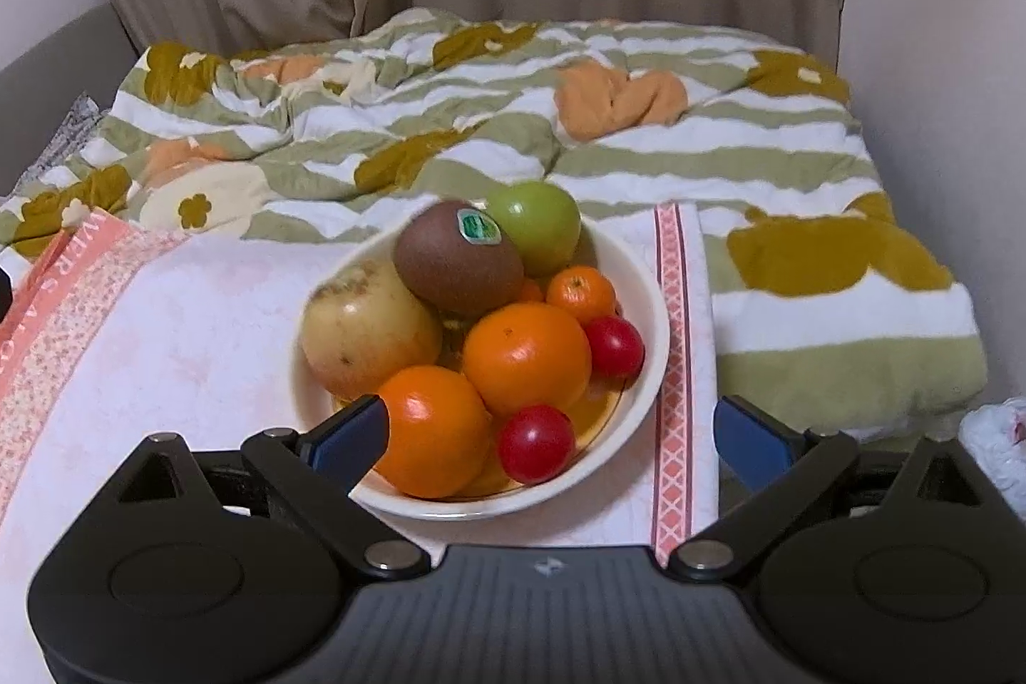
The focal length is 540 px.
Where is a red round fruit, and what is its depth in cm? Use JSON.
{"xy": [537, 439], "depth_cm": 20.4}
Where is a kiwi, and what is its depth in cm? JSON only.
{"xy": [454, 259], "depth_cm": 24.2}
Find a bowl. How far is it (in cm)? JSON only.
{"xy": [637, 288], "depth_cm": 27.9}
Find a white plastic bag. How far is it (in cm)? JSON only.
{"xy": [985, 433], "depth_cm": 45.0}
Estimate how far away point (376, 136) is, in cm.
83.5
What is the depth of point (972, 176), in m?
0.60
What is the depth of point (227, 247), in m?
0.42
